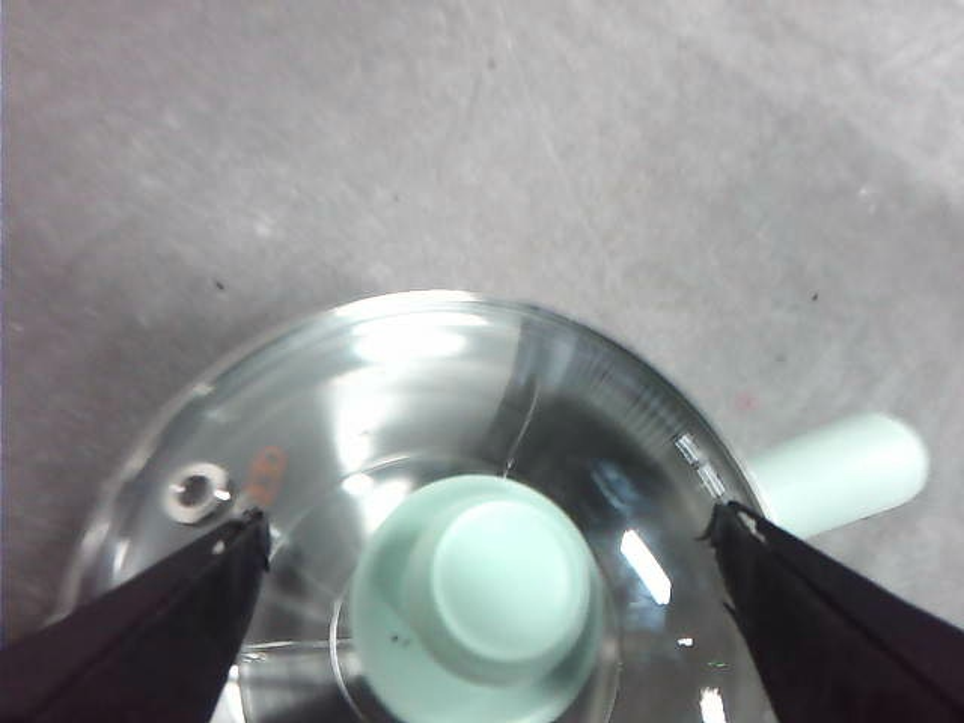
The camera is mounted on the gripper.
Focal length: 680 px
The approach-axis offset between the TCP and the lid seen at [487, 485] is 1.2 centimeters.
